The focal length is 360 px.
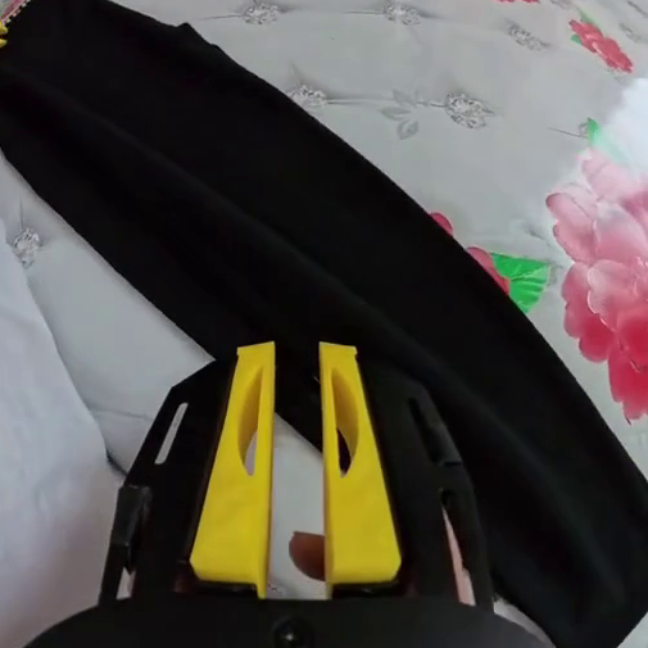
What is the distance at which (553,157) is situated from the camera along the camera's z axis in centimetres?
34.2

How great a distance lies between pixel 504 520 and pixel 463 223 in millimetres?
271

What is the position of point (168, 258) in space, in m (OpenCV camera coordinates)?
(-0.138, -0.061, 0.302)

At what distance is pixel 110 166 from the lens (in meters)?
0.30

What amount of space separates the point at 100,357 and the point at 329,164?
28.0 centimetres

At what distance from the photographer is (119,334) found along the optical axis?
300 millimetres

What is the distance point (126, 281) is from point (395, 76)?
36.2cm

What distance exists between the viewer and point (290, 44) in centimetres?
36.2

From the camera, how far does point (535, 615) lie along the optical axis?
0.25 m

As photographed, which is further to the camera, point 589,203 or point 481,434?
point 589,203

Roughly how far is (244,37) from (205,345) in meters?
0.38

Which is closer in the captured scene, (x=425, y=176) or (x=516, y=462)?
(x=516, y=462)

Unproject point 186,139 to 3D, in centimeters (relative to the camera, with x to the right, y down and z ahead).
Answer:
(-13.1, -18.7, 31.8)

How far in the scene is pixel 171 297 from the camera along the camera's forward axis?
0.986 feet

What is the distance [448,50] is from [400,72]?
8.4 cm

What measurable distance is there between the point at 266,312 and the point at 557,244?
0.969 feet

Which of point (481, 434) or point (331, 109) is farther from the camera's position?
point (331, 109)

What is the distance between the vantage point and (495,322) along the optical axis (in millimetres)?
304

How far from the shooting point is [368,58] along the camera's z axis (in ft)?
1.18

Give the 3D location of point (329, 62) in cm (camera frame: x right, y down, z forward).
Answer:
(1.4, -29.9, 35.7)

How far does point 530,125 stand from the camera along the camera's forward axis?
1.143 feet
